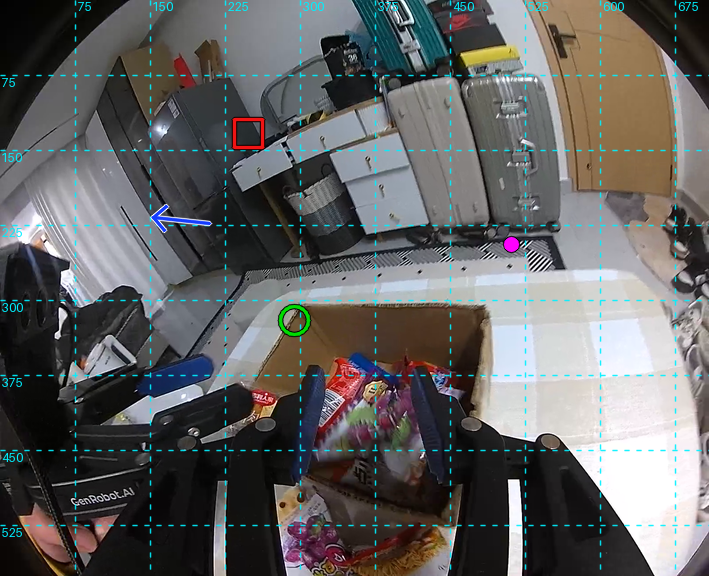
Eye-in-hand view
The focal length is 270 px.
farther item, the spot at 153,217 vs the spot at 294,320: the spot at 153,217
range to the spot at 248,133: 1.7 metres
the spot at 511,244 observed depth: 1.2 metres
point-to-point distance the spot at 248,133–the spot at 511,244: 2.0 metres
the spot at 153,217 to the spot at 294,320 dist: 3.0 metres
